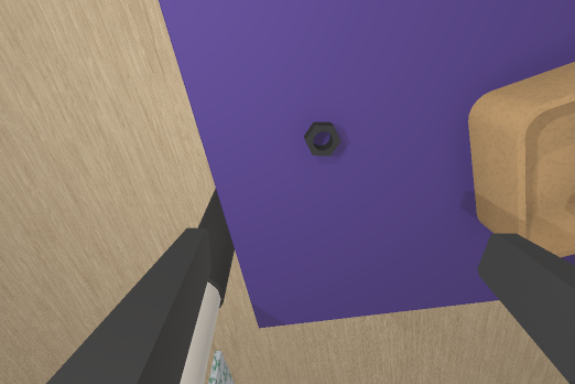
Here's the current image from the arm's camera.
nearest to the jaws — the bin at [555, 157] or the point at [512, 106]?
=> The point at [512, 106].
Before grasping the point at [223, 137], should you move the gripper right?
=> No.
fingers to the nut at [326, 147] how far
Round it. Spell it out.
=> Twenty-eight centimetres.
how far is the point at [223, 137] in front of gripper along the direction its pointing
Round it. Spell it out.
=> Twenty-eight centimetres.
